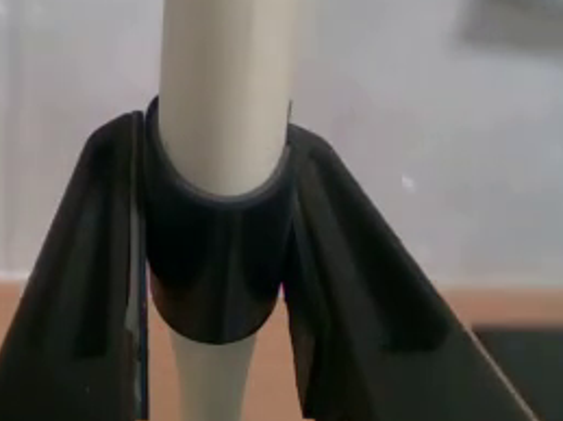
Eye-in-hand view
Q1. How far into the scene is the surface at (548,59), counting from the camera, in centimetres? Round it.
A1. Somewhere near 80 centimetres.

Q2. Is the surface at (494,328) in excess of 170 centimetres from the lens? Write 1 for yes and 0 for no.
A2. 0

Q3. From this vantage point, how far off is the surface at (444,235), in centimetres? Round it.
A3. About 91 centimetres.

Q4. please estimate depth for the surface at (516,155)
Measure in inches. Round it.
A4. Roughly 34 inches.

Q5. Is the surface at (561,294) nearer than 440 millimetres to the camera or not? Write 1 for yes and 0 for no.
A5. 0

